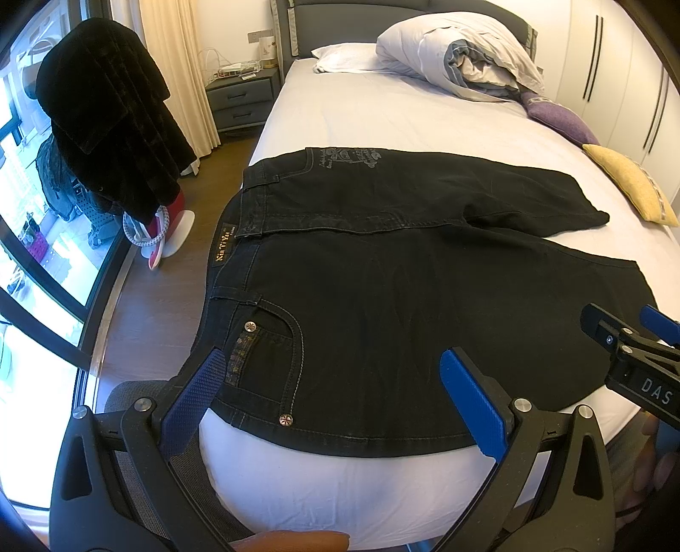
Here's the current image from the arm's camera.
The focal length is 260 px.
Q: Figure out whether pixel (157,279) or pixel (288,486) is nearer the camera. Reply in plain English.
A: That's pixel (288,486).
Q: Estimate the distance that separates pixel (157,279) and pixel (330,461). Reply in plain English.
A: 112.0 cm
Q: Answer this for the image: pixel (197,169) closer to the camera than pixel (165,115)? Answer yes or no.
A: No.
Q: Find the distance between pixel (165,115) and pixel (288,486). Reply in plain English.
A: About 115.4 cm.
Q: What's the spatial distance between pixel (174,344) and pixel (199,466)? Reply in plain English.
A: They're about 79.5 cm apart.
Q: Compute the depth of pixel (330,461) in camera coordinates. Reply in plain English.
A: About 18.2 cm.
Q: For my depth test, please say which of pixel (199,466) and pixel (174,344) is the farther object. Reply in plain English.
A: That's pixel (174,344).
